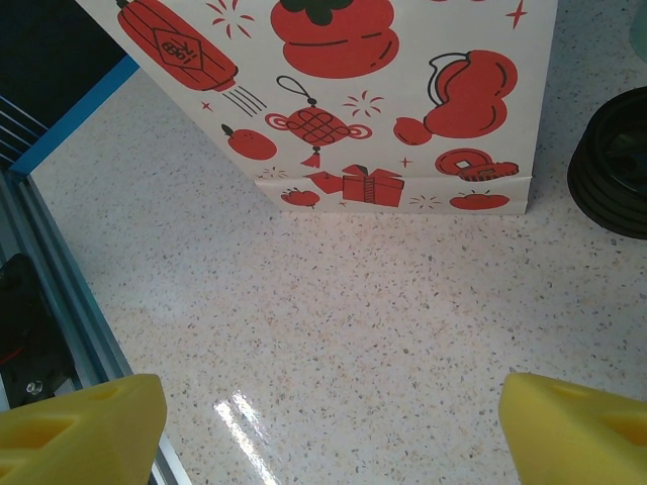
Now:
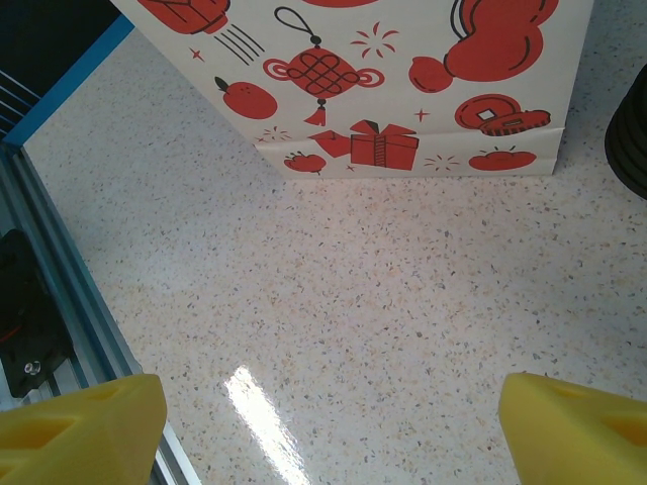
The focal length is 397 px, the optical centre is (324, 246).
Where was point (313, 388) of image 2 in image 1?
[307, 403]
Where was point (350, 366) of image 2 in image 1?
[342, 381]
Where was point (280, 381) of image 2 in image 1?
[276, 397]
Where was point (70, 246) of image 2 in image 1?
[74, 269]
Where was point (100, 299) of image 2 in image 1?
[102, 320]
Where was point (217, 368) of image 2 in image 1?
[216, 385]
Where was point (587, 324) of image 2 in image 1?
[557, 340]
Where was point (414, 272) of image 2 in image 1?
[401, 293]
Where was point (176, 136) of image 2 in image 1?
[179, 167]
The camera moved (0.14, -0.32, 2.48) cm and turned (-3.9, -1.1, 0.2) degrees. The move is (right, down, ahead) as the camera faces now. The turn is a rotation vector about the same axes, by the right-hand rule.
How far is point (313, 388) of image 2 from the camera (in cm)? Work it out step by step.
Same point in image 1: (307, 403)
Lens distortion: small
With the camera's turn undone = (307, 403) rotated by (3.9, 1.1, -0.2) degrees = (315, 372)
Disparity in y = 372 - 388 = -16 px
Pixels from centre = 372 - 246 = 126 px
Depth = (focal length · move down - pixels from centre · move ahead) / disparity = (397 · (-0.32) - 126 · 2.48) / (-16) = (-127.04 - 312.48) / (-16) = -439.52 / (-16) = 27.5 cm
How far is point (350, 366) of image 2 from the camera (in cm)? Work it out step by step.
Same point in image 1: (342, 381)
Lens distortion: small
With the camera's turn undone = (342, 381) rotated by (3.9, 1.1, -0.2) degrees = (350, 352)
Disparity in y = 352 - 366 = -14 px
Pixels from centre = 352 - 246 = 106 px
Depth = (focal length · move down - pixels from centre · move ahead) / disparity = (397 · (-0.32) - 106 · 2.48) / (-14) = (-127.04 - 262.88) / (-14) = -389.92 / (-14) = 27.9 cm
